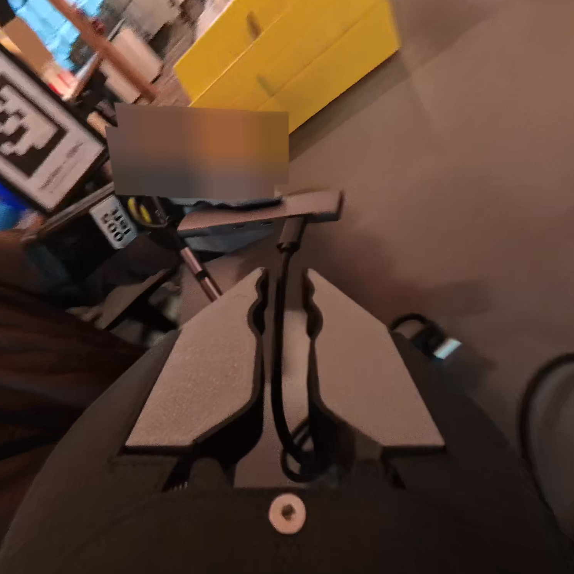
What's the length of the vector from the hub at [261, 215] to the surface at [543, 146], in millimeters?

192 mm.

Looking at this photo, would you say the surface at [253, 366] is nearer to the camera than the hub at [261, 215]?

Yes.

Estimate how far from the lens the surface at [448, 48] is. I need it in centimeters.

30.8 cm.

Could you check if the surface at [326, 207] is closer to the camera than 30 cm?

Yes.

